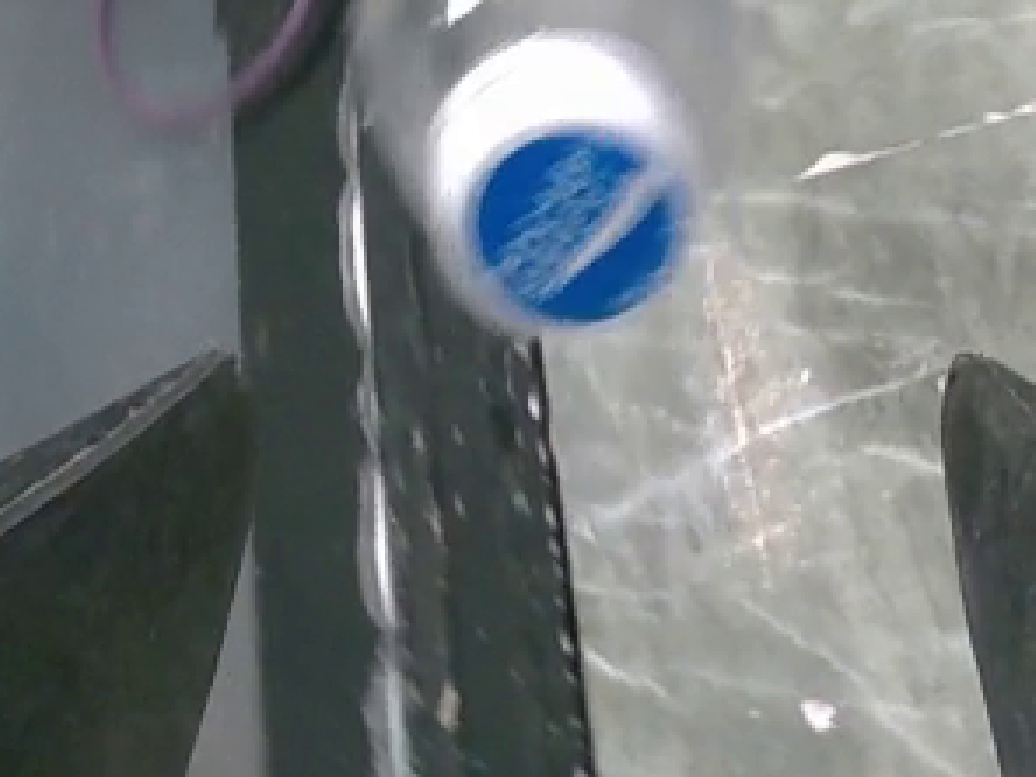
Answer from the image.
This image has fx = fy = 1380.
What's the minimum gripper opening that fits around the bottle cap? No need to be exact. 3 centimeters.
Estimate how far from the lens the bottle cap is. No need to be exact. 15 centimeters.
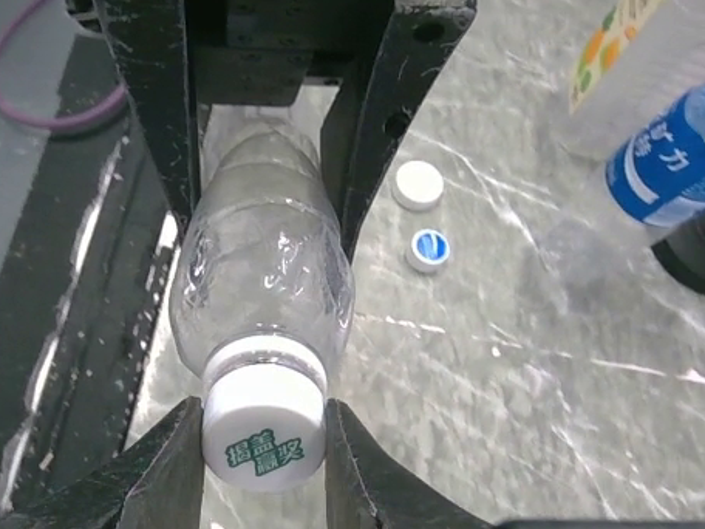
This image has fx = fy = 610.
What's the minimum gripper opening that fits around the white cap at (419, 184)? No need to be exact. 4 centimeters.
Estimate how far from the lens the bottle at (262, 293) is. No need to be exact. 16 centimeters.
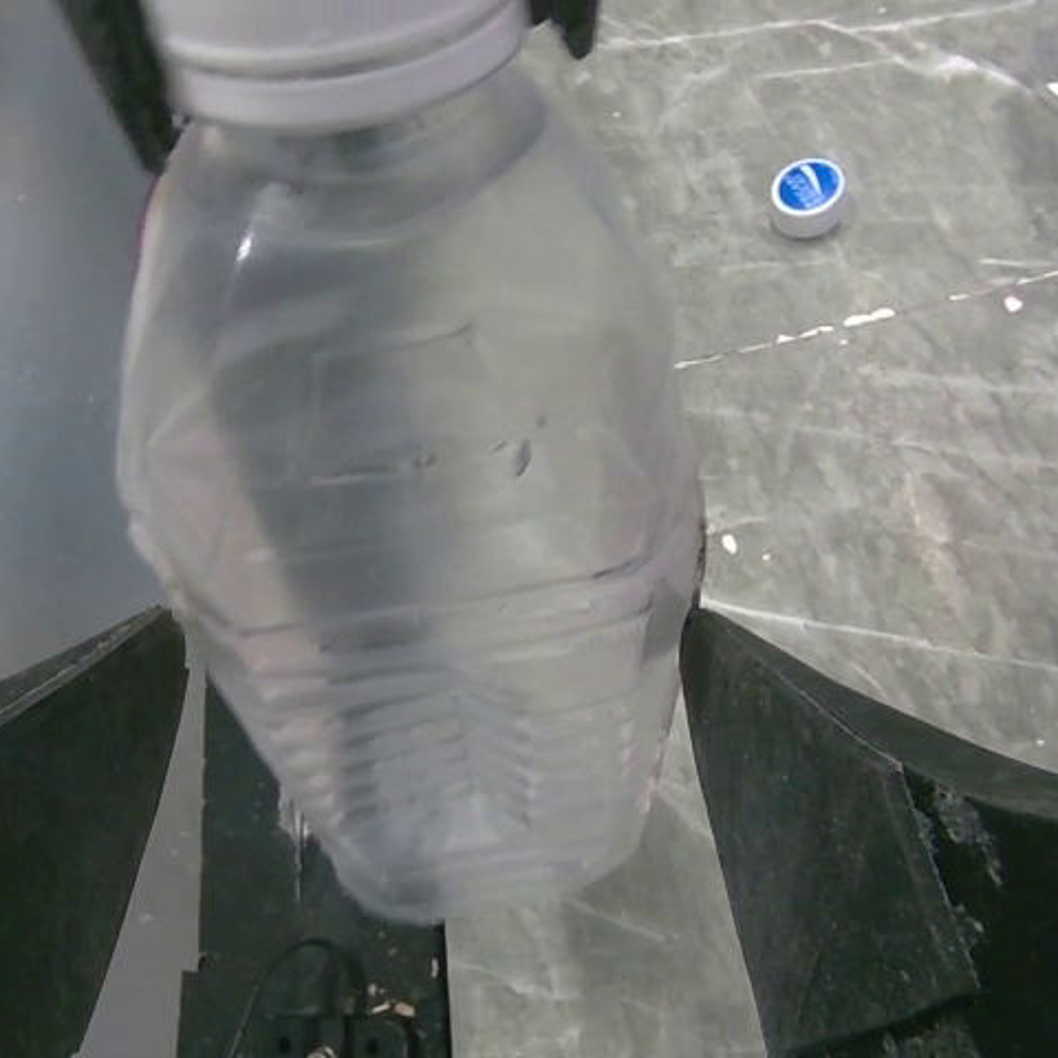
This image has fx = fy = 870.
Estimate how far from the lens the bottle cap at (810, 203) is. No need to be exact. 36 centimeters.
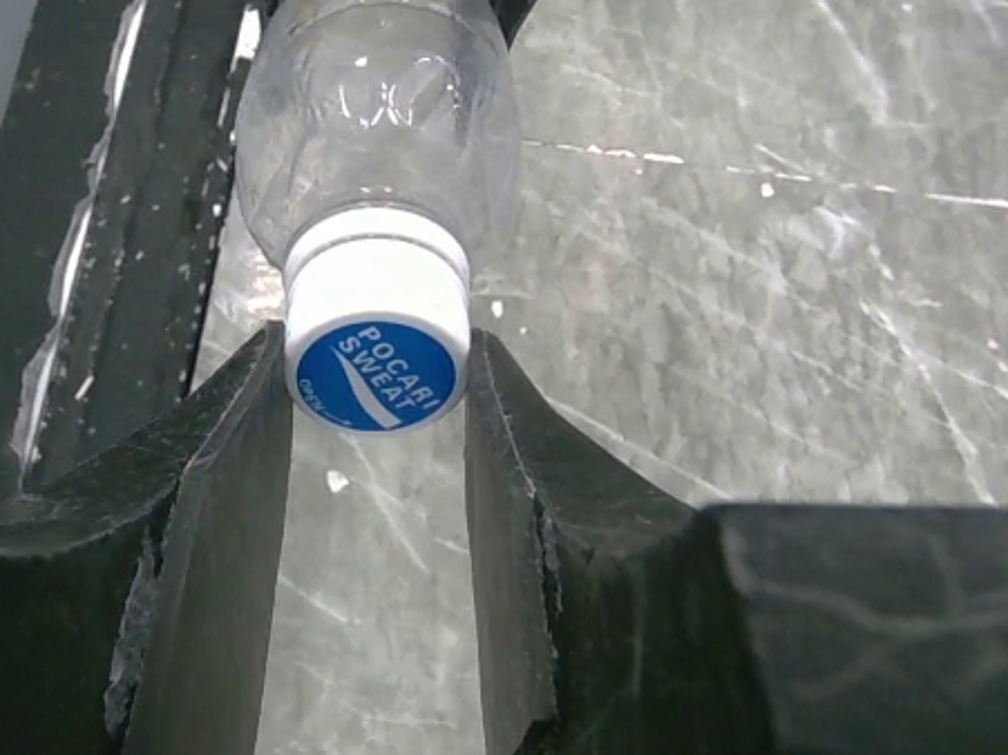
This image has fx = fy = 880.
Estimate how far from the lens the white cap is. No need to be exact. 13 centimeters.
